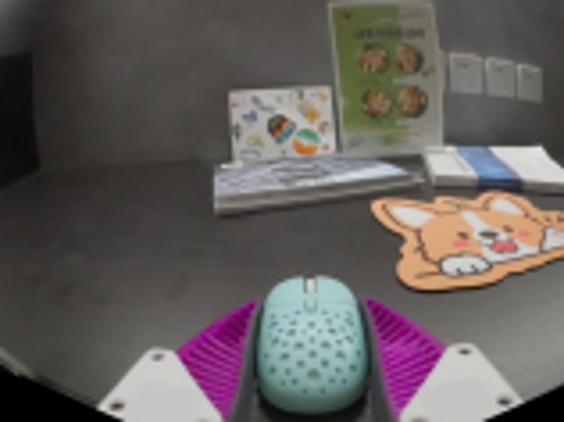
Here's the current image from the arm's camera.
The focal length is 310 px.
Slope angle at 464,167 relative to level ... 2 degrees
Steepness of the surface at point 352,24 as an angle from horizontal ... 89 degrees
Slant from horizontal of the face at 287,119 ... 75 degrees
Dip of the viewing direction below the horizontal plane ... 22 degrees
